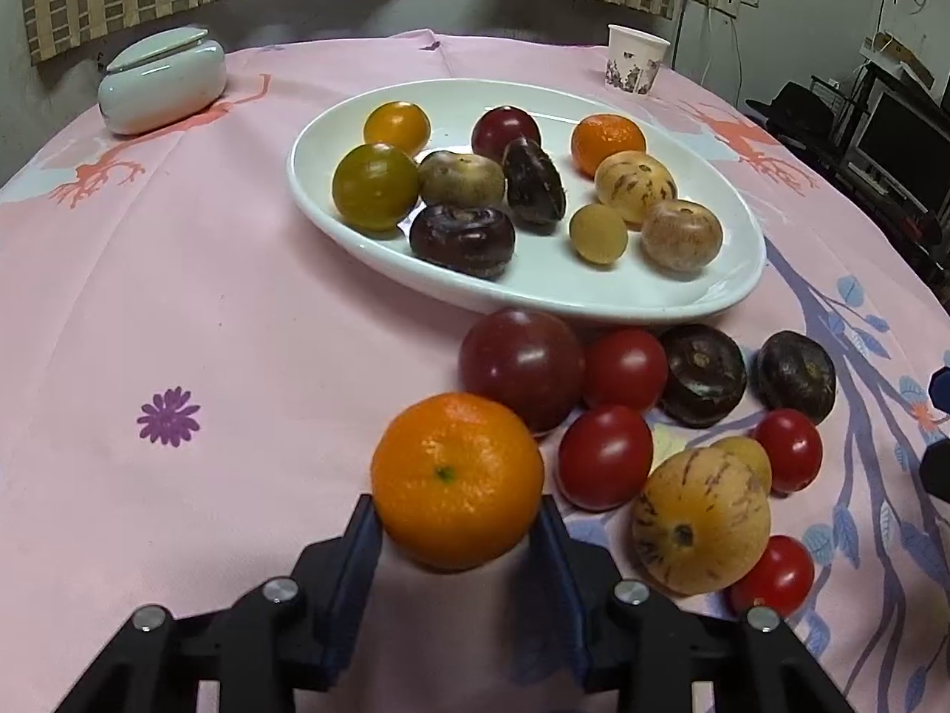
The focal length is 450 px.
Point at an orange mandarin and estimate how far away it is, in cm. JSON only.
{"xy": [456, 480], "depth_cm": 10.1}
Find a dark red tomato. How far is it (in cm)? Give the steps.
Location: (521, 369)
Endpoints: (470, 328), (581, 397)
Apparent size = sqrt((581 - 470)**2 + (397 - 328)**2) = 131 px
Real size ~ 3.9 cm
Depth = focal length * real size / apparent size = 450 * 3.9 / 131 = 13.4 cm
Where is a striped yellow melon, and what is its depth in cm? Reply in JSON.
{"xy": [700, 521], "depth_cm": 10.0}
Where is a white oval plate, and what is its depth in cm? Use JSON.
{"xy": [603, 287], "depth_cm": 18.9}
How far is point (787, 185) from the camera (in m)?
0.312
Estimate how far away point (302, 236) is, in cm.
20.0
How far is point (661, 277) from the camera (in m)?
0.199
